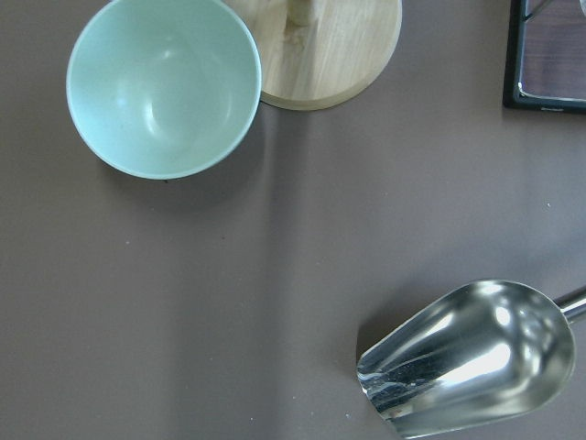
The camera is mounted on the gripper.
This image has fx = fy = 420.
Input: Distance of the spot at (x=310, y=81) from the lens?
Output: 13 in
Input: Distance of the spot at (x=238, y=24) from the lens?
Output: 11 in
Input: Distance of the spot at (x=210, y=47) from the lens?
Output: 13 in
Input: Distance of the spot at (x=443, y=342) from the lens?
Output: 12 in
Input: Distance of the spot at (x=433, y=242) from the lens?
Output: 13 in
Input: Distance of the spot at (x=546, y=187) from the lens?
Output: 13 in
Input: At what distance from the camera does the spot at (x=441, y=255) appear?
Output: 13 in
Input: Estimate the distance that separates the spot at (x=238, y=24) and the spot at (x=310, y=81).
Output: 3 in
